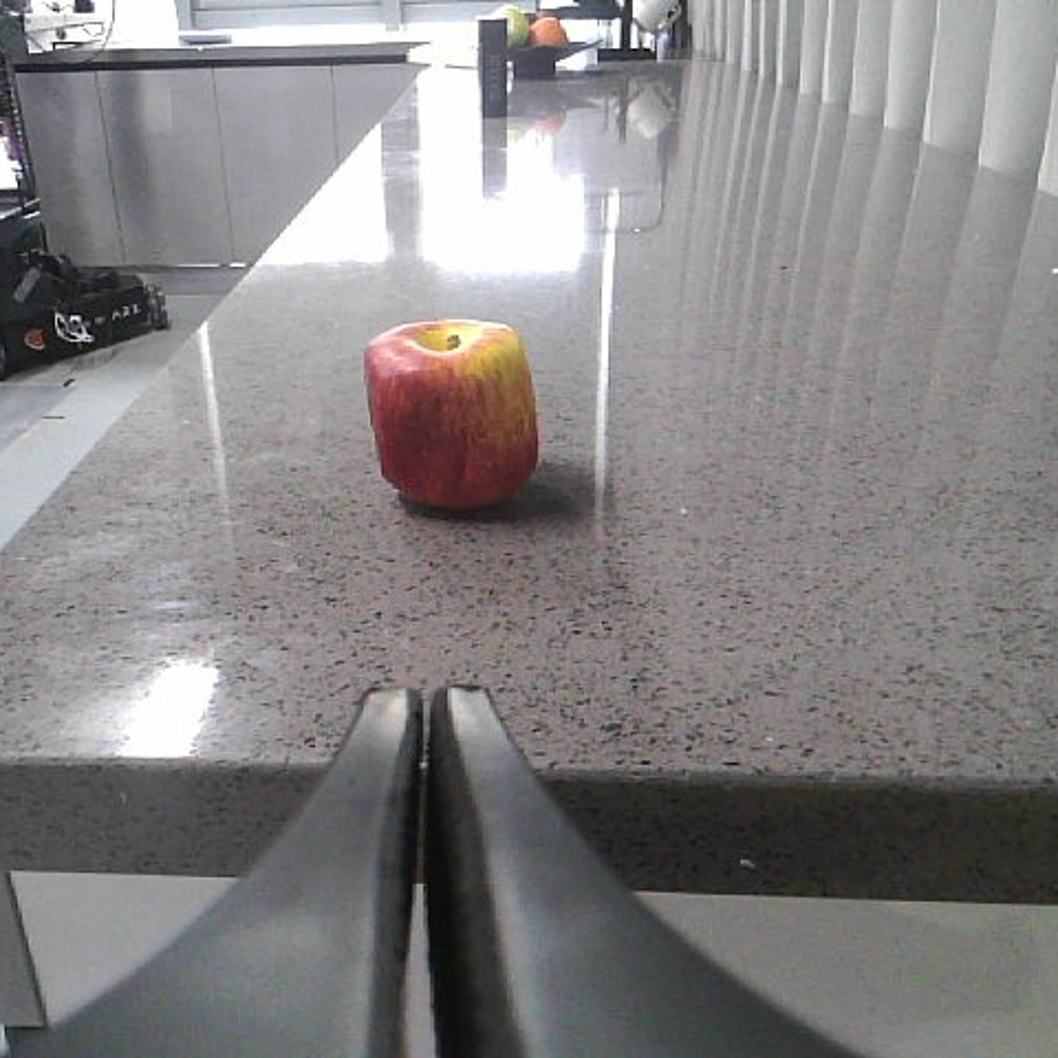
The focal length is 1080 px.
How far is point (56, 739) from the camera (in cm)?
29.4
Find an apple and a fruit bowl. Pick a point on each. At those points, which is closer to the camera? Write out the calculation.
Apple: at (452, 415), depth ~ 38.8 cm
Fruit bowl: at (530, 34), depth ~ 223.5 cm
Comparison: 38.8 < 223.5
Closer to the camera: apple
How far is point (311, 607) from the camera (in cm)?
35.2
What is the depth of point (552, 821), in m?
0.091
